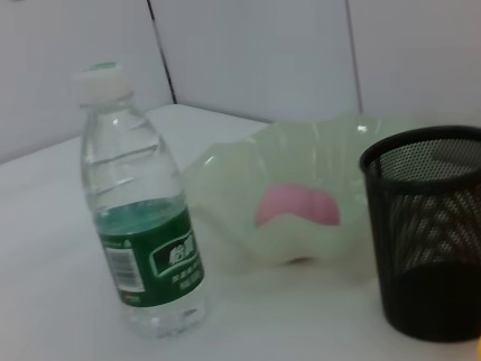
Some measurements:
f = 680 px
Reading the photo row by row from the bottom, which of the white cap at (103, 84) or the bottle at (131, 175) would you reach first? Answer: The bottle
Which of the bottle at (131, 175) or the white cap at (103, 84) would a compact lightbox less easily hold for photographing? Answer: The bottle
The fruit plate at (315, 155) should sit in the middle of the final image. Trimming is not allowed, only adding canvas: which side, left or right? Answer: Right
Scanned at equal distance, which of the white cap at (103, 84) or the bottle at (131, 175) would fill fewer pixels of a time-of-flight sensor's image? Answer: The white cap
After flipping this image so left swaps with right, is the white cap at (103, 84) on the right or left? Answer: Right
